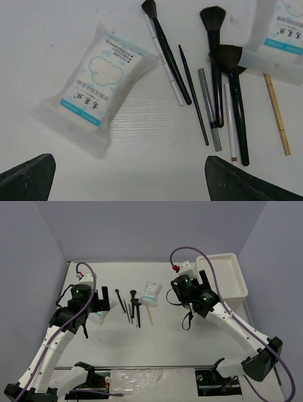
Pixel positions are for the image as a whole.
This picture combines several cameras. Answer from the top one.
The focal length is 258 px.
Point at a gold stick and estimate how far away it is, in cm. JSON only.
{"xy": [276, 114], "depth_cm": 38.9}
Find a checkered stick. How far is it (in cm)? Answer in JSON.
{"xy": [209, 109], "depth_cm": 38.5}
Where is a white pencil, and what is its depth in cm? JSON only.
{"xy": [231, 127], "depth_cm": 38.6}
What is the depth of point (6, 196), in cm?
9.7
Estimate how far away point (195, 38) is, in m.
0.40
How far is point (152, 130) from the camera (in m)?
0.38
